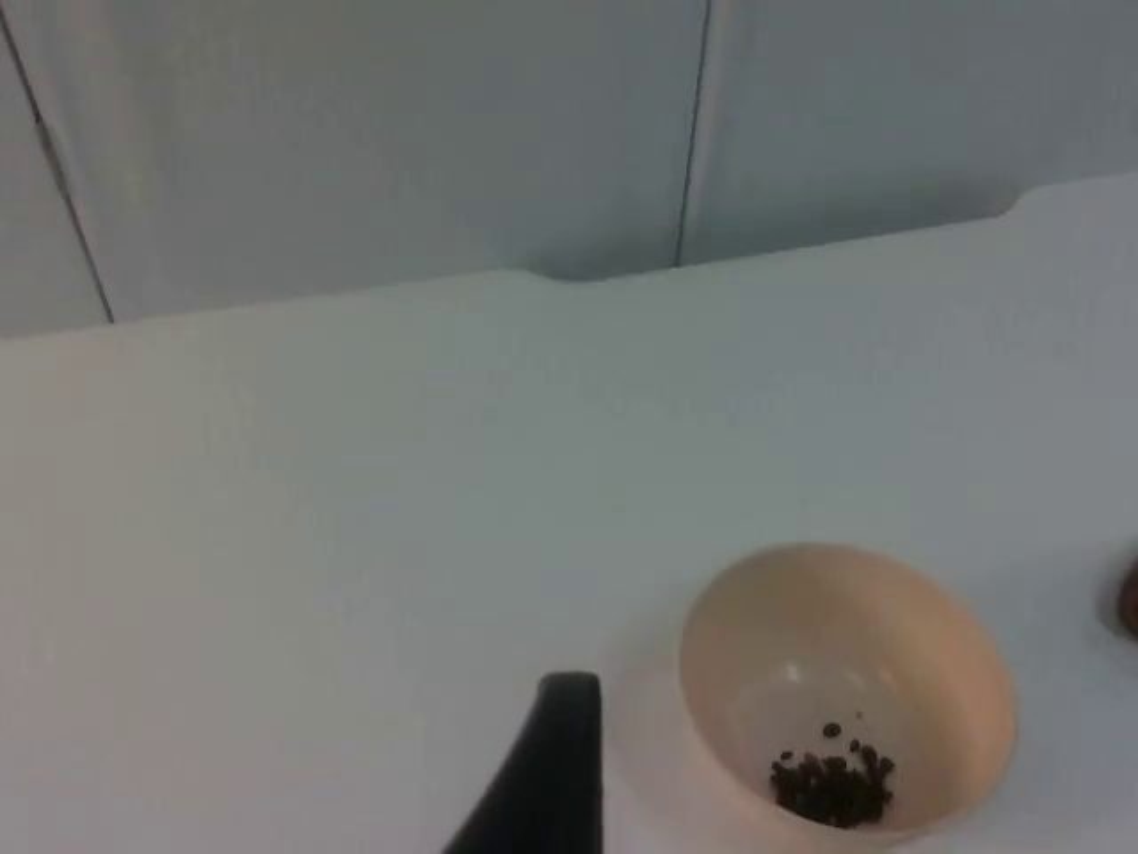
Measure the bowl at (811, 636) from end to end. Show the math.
Real size ≈ 13.3 cm
Edges: (729, 776), (962, 607)
Apparent size = √((962 - 729)² + (776 - 607)²) = 288 px
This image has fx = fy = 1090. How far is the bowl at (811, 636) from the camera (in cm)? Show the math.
Distance = focal length · real size / apparent size = 1090 · 13.3 / 288 = 50.3 cm
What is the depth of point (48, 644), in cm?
55.4
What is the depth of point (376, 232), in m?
0.73
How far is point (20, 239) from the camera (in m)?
0.66
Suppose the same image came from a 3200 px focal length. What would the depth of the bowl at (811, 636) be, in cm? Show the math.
Distance = focal length · real size / apparent size = 3200 · 13.3 / 288 = 147.8 cm
